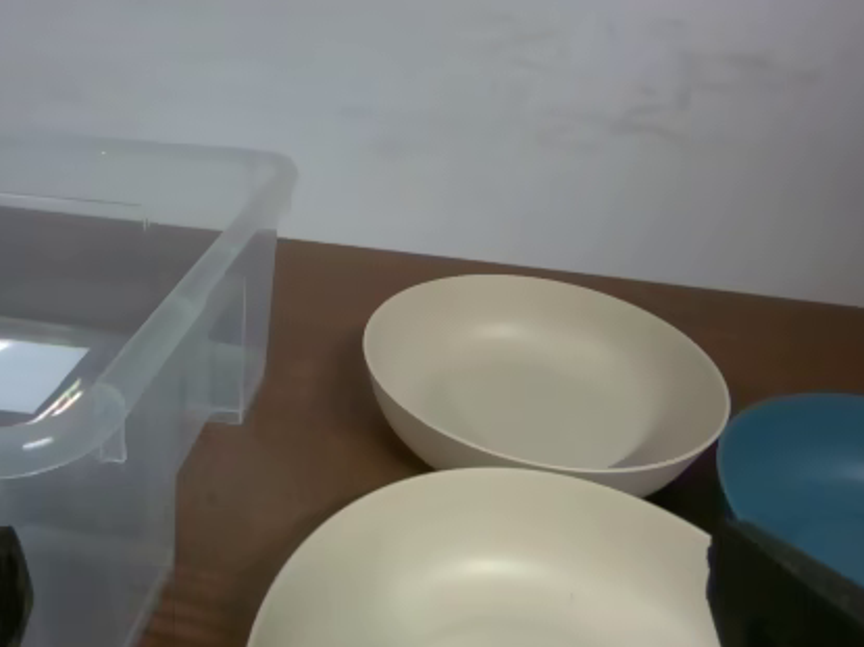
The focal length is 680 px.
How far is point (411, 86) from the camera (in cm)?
56.2
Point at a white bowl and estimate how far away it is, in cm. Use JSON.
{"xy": [536, 377], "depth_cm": 44.8}
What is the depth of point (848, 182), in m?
0.54
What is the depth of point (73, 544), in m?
0.21
